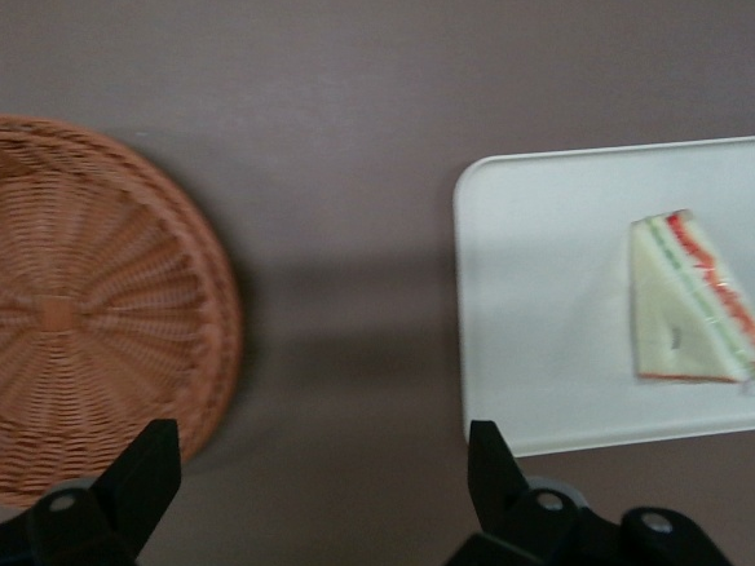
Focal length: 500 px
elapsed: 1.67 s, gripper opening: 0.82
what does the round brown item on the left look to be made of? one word wicker
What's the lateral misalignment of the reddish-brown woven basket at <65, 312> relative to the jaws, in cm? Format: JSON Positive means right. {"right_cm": -22.4}
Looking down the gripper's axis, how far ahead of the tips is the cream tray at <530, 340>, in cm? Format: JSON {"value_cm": 26.7}
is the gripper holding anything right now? no, nothing
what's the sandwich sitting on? the white tray
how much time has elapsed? 1.67 s
